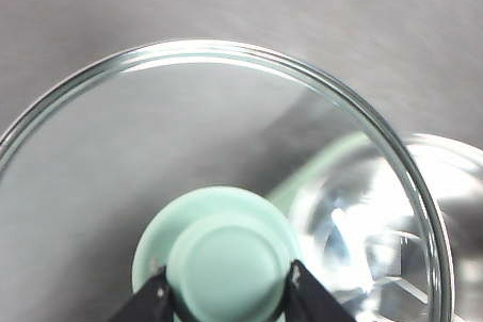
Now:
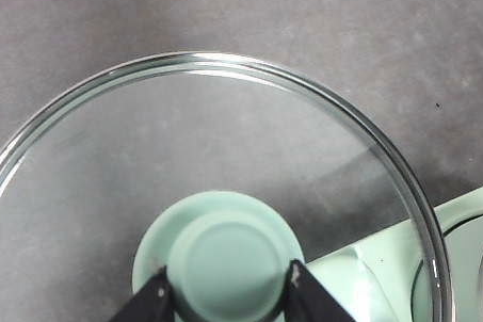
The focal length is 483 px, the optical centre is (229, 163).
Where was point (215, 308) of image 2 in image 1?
moved
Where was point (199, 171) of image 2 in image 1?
[45, 220]
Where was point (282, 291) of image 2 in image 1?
on the gripper
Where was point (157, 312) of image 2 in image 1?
on the gripper
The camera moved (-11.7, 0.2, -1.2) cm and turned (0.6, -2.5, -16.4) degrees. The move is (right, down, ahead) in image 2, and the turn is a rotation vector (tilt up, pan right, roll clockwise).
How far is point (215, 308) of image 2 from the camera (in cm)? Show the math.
In image 1: it moved, so can't triangulate
Depth ≈ 10.8 cm
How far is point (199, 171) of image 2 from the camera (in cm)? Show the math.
In image 1: (45, 220)
Lens distortion: small
Without the rotation = (45, 220) rotated by (-0.6, 2.5, 16.4) degrees = (59, 174)
Parallax in x = 59 - 199 = -140 px
Pixels from centre = 59 - 229 = -170 px
Depth = (focal length * move right - pixels from centre * move ahead) / parallax = (483 * (-11.7) - (-170) * (-1.2)) / (-140) = (-5651.1 - 204) / (-140) = -5855.1 / (-140) = 41.8 cm
